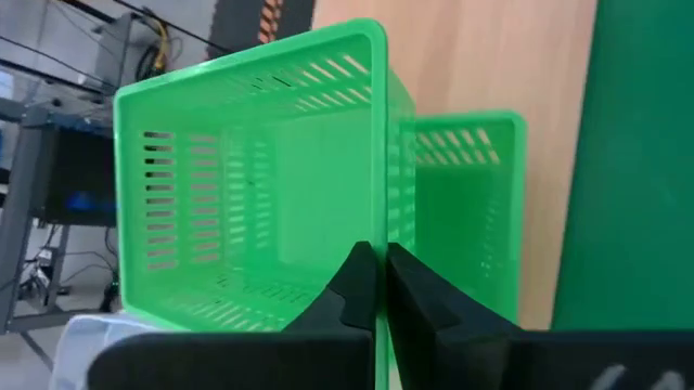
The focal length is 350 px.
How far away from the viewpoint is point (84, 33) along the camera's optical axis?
97.62 inches

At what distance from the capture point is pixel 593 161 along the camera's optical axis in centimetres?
20.6

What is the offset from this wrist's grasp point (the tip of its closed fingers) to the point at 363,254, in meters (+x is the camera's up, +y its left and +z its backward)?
(0.004, 0.006, 0.016)

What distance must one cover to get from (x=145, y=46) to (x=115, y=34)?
23.1cm

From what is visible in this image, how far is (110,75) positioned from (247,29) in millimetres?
1156

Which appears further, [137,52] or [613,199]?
[137,52]

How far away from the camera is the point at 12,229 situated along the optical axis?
175.9 centimetres

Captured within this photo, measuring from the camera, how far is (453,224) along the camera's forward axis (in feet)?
0.63

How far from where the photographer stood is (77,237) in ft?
7.41

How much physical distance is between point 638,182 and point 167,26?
2.59 meters

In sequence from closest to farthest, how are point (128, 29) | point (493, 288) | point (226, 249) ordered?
point (493, 288) < point (226, 249) < point (128, 29)

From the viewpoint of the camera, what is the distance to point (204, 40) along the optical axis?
1910mm

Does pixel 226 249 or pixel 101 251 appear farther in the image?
pixel 101 251

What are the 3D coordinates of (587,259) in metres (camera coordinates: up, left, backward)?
(-0.036, -0.138, -0.202)

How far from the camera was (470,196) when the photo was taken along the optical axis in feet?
0.62

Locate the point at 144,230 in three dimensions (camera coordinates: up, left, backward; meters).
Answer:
(-0.018, 0.112, -0.190)

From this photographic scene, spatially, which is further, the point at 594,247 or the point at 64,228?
the point at 64,228

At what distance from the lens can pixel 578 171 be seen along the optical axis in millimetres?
209

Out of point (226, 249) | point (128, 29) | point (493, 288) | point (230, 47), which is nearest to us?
point (493, 288)

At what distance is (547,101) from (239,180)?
183 millimetres

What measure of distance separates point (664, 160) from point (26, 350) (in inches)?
141.76

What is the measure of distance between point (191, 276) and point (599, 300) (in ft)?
0.78

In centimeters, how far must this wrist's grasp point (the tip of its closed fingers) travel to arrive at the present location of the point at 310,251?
9.7

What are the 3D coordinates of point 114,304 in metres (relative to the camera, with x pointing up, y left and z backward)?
(-0.636, 1.397, -2.062)

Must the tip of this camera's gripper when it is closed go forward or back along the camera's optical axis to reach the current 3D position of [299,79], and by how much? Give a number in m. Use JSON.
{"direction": "forward", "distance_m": 0.034}

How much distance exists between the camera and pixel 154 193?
0.19m

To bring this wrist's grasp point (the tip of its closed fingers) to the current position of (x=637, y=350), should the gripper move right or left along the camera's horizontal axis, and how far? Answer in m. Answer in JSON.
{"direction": "right", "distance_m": 0.019}
